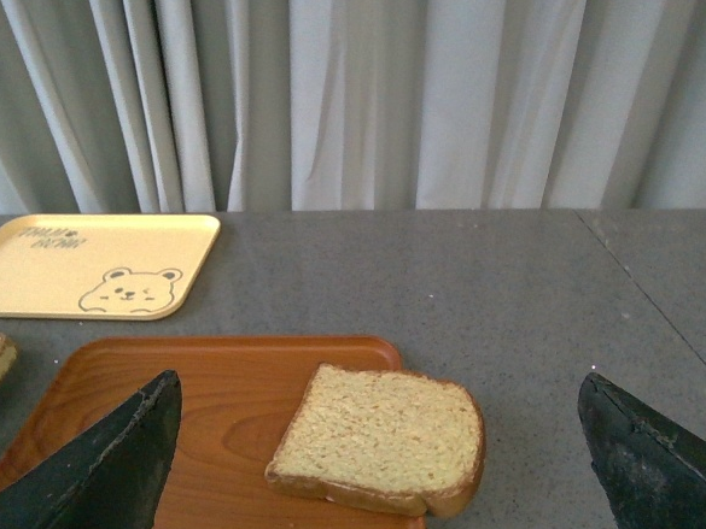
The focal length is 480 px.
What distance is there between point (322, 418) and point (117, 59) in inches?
20.2 inches

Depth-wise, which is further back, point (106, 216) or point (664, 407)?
Point (106, 216)

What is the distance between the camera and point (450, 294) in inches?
21.4 inches

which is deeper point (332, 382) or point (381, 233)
Point (381, 233)

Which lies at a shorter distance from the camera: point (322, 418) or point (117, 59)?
Point (322, 418)

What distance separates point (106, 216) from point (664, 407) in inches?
27.8 inches

